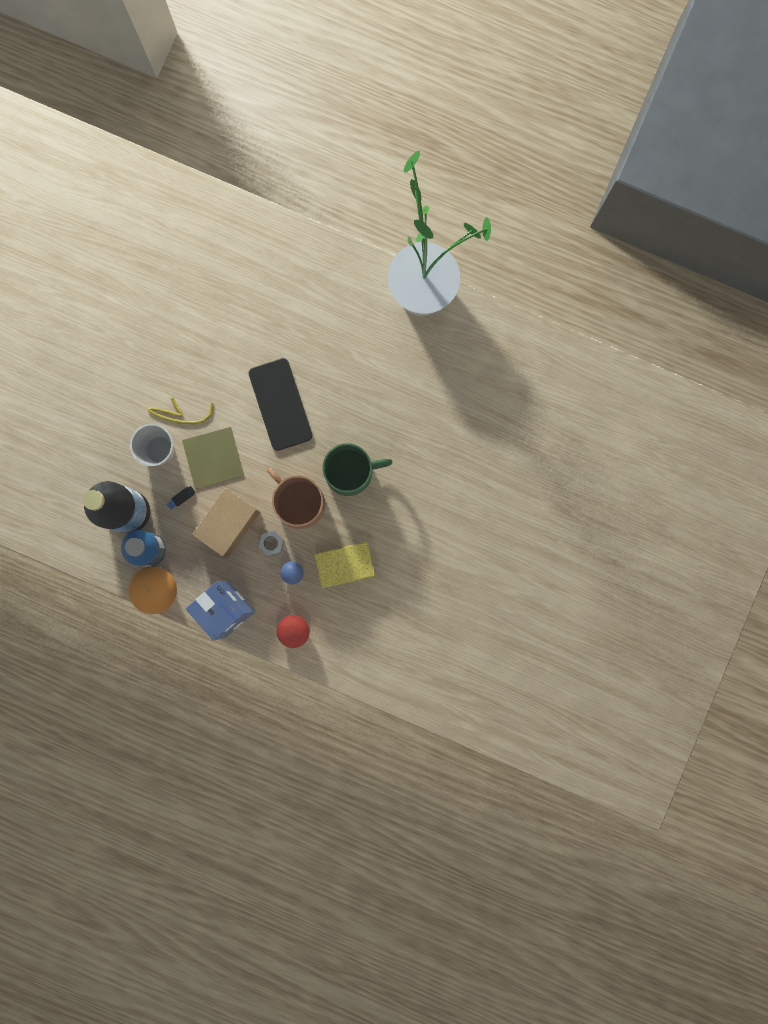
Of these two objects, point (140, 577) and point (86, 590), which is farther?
point (86, 590)

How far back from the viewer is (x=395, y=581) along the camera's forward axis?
242.2 centimetres

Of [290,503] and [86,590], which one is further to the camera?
[86,590]

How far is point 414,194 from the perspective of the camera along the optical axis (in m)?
2.20

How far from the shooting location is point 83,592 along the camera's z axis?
336.6 cm

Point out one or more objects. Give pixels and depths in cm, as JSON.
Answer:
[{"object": "ball", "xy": [293, 631], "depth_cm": 236.0}, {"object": "bottle", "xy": [116, 507], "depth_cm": 220.7}]

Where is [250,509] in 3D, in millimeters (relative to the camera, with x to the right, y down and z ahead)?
(-224, -4, 2345)

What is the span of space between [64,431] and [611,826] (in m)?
1.68

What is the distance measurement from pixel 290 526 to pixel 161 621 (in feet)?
3.45

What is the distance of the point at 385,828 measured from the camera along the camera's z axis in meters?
3.33

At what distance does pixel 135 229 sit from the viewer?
2458 mm

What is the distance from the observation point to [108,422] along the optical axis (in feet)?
8.00

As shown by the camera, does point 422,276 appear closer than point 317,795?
Yes

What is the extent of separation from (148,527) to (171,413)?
203 millimetres

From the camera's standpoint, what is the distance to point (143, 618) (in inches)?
132.36

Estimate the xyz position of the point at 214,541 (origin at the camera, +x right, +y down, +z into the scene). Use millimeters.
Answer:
(-285, 50, 2342)

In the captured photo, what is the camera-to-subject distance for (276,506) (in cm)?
238.7

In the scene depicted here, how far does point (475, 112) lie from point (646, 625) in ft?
5.17
